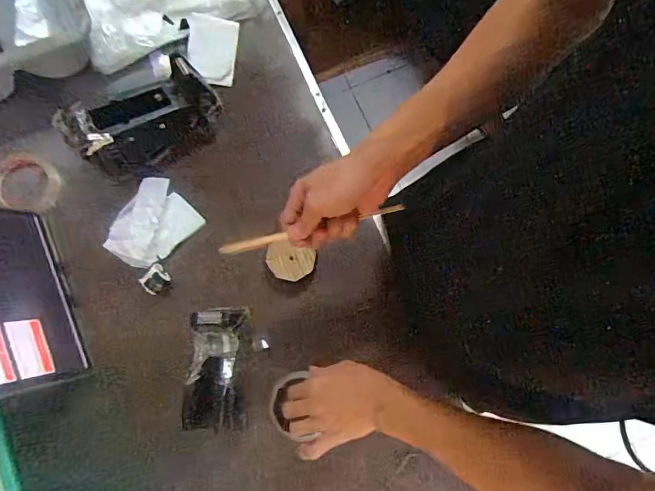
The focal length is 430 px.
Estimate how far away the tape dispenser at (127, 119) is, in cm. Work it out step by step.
Endpoints: (80, 158), (212, 88)
Physical size: about 21.1 cm
Size in the image = sqrt((212 - 80)^2 + (158 - 88)^2) = 149 px
Depth = focal length * physical size / size in the image = 430 * 21.1 / 149 = 60.9 cm
